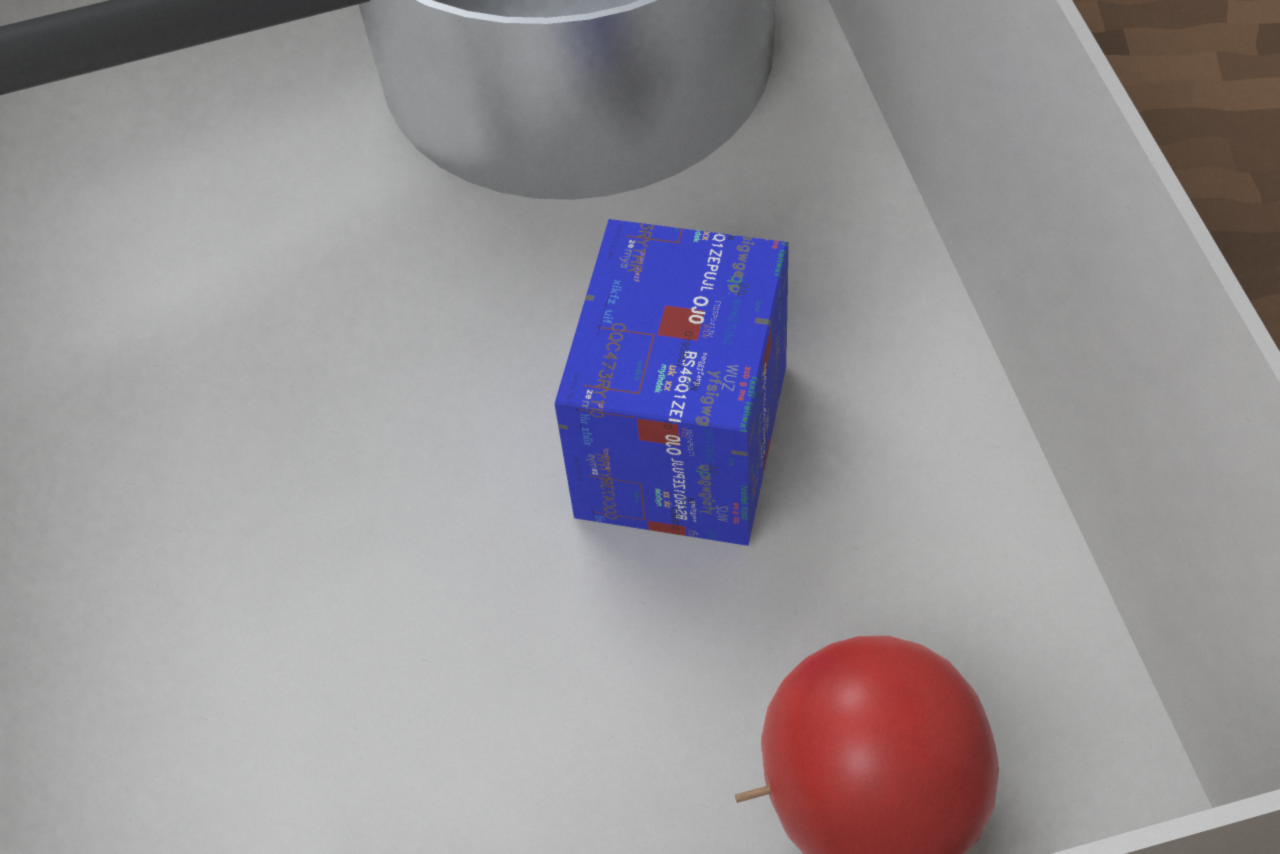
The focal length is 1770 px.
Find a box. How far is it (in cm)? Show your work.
Position in the image: (675, 380)
Endpoints: (647, 529), (694, 230)
Size in the image = sqrt((694 - 647)^2 + (529 - 230)^2) = 303 px
Real size: about 10.2 cm
Depth = focal length * real size / size in the image = 1770 * 10.2 / 303 = 59.6 cm
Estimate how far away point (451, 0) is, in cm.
75.8
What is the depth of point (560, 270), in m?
0.677
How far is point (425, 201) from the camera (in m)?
0.700
